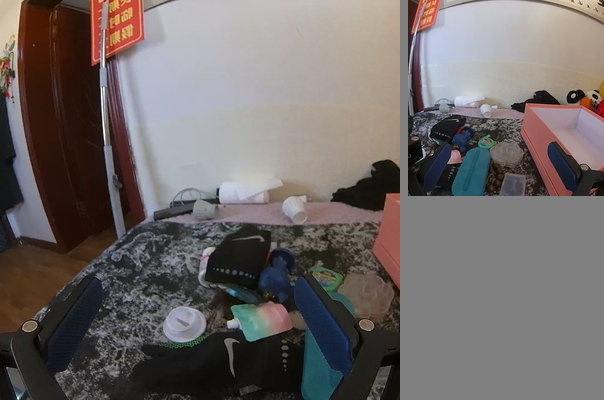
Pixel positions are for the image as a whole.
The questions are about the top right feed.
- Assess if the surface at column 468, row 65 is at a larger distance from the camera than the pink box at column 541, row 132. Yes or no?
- yes
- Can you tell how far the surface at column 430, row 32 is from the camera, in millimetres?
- approximately 716 millimetres
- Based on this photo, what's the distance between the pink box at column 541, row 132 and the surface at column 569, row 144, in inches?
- approximately 8 inches
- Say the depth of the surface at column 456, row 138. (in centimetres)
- approximately 35 centimetres
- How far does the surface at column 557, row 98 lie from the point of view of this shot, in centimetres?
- approximately 80 centimetres
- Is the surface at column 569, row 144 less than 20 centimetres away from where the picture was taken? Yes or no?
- no
